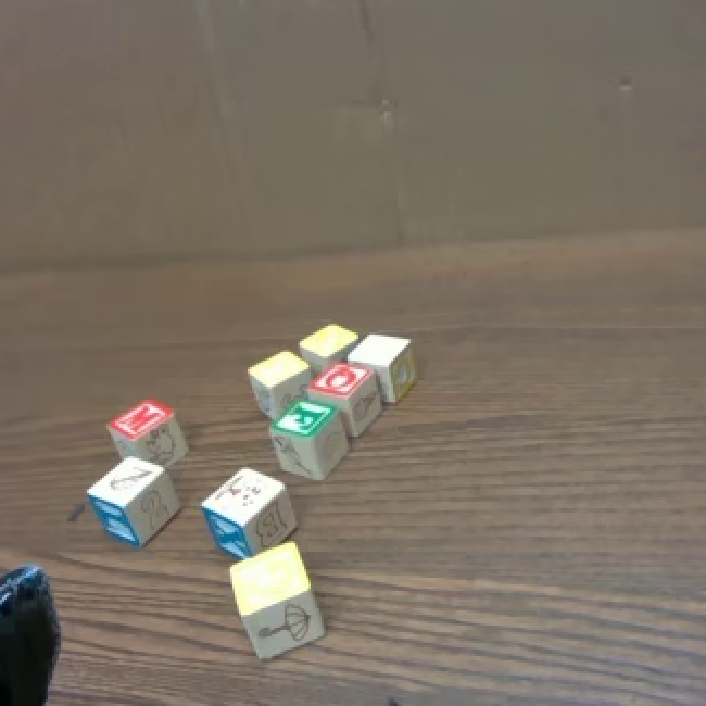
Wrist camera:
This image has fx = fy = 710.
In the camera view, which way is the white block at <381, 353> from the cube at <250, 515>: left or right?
Right.
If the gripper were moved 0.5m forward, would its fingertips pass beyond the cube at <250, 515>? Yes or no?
Yes.
